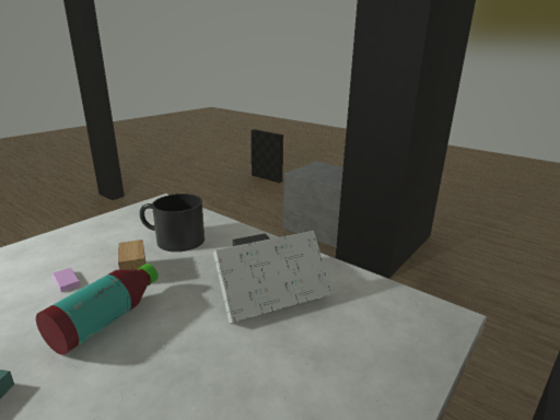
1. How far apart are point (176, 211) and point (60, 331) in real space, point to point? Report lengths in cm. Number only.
27.3
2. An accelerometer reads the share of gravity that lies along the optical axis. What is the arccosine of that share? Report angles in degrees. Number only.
66
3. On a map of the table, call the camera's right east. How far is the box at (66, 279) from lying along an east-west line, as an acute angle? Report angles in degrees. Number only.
50
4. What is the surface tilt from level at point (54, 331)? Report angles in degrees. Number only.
89
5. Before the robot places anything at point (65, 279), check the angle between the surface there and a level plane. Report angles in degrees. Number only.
1
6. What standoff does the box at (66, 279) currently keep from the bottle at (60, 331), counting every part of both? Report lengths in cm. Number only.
7.3
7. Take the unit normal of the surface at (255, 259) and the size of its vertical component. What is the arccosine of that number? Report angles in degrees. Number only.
49
